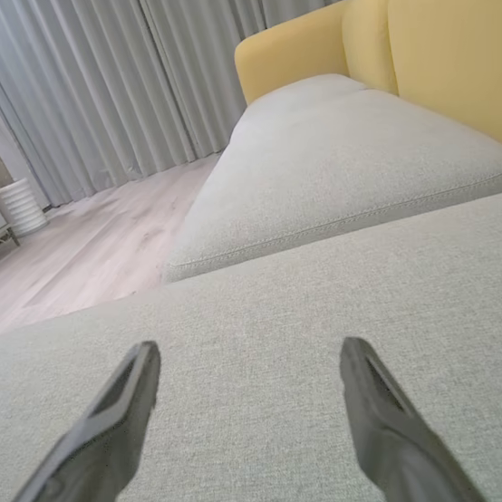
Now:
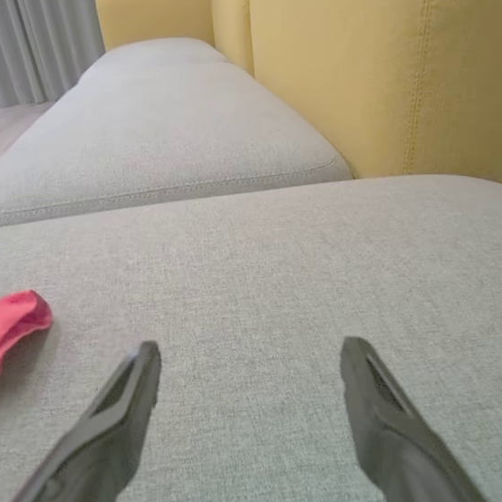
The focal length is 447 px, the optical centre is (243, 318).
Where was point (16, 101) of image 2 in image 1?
[173, 164]
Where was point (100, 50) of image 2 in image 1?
[240, 103]
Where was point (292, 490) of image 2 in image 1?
out of view
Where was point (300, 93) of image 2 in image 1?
[460, 104]
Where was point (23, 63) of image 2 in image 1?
[176, 130]
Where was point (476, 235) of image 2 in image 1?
out of view
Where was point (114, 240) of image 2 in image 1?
[329, 269]
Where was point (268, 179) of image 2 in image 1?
[448, 194]
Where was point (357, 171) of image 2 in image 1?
out of view
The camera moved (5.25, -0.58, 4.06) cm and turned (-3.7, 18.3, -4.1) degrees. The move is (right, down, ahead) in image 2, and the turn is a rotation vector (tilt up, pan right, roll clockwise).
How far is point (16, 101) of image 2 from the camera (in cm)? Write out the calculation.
Match in image 1: (173, 164)
Lens distortion: small
With the camera's turn undone = (173, 164) rotated by (3.7, -18.3, 4.1) degrees = (24, 101)
Parallax in x = 24 − 16 = 8 px, too small to triangulate
Depth by eye ≈ 334.0 cm
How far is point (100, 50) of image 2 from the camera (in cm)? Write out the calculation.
Match in image 1: (240, 103)
Lens distortion: small
With the camera's turn undone = (240, 103) rotated by (3.7, -18.3, 4.1) degrees = (108, 49)
Parallax in x = 108 − 100 = 8 px, too small to triangulate
Depth by eye ≈ 320.6 cm
